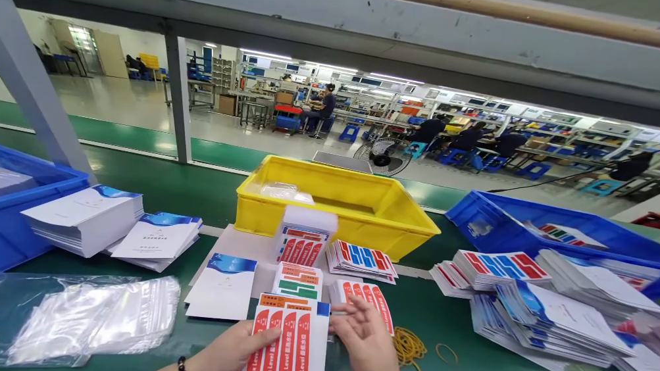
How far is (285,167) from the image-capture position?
29.18 inches

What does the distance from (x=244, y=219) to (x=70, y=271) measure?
0.378 metres

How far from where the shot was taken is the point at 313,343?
24.3 centimetres

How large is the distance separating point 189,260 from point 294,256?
0.787 feet

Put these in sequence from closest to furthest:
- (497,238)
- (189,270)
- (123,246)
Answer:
(123,246)
(189,270)
(497,238)

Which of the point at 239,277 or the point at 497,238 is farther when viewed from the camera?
the point at 497,238

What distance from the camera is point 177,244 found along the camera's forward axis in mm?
319

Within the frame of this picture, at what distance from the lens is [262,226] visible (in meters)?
0.499

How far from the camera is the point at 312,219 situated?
0.433 m

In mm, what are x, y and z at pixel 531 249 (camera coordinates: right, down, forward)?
(532, 241, 704)

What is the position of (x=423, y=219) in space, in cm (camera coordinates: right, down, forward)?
(21.8, 11.5, 57.4)

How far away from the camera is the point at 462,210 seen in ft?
3.183

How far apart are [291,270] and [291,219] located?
0.439ft

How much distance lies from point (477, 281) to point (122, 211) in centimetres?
77.1

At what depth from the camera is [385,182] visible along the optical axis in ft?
2.640

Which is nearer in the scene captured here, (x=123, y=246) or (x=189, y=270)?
(x=123, y=246)

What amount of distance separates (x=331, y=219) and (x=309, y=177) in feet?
1.211

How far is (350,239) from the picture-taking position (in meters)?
0.539

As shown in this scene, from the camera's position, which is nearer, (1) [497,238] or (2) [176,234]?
(2) [176,234]

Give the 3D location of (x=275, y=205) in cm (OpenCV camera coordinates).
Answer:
(-12.6, 6.1, 46.0)

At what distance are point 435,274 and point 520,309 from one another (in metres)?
0.158

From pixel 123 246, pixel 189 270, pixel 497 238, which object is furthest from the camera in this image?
pixel 497 238

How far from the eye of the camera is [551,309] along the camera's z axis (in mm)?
471
